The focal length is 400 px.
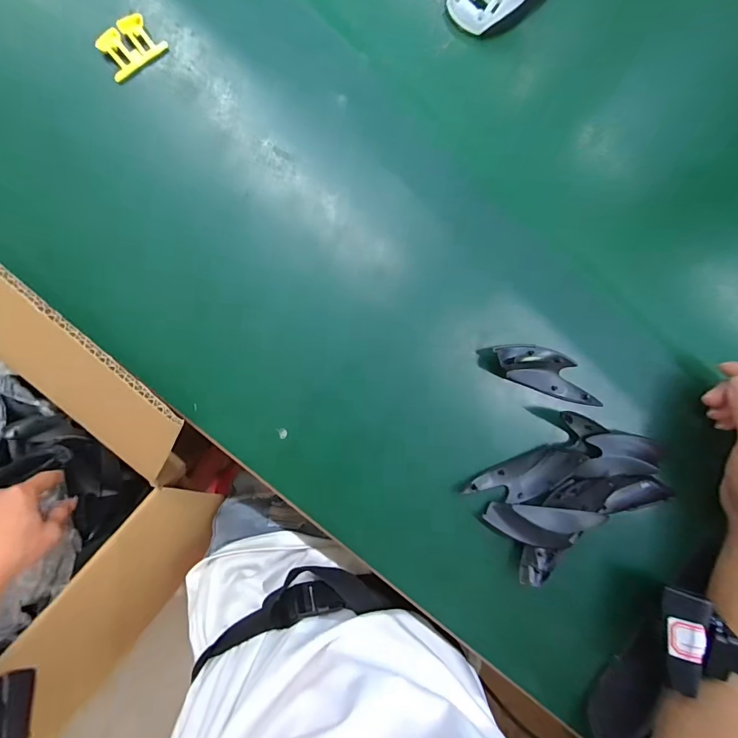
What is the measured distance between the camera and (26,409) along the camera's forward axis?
0.468 metres

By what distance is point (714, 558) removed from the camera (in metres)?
0.336

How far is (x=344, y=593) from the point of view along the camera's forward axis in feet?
1.167

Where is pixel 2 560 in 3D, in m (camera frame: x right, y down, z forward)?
(-0.326, 0.170, 0.354)

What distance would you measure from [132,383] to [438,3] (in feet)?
1.248

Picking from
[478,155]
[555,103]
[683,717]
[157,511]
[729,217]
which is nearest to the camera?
[683,717]

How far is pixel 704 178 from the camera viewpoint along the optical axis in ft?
2.436

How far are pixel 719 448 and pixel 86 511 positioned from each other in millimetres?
648

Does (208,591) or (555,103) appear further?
(555,103)

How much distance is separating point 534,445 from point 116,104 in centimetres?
48.2

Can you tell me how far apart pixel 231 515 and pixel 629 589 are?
395mm

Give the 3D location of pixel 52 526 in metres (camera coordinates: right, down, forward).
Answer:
(-0.319, 0.159, 0.400)

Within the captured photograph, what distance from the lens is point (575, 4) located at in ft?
2.341

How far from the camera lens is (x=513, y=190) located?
0.949 meters

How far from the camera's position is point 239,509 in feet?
1.483

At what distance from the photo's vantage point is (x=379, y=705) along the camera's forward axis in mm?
273

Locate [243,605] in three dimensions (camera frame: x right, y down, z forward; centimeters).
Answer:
(-11.8, 22.3, 37.5)

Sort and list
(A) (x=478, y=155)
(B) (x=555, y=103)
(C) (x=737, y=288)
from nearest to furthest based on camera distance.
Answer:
(C) (x=737, y=288)
(B) (x=555, y=103)
(A) (x=478, y=155)

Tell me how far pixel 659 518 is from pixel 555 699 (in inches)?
6.93

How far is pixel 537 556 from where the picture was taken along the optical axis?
31.6 centimetres

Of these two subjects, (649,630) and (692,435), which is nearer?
(649,630)

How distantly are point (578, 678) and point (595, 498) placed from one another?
0.156m
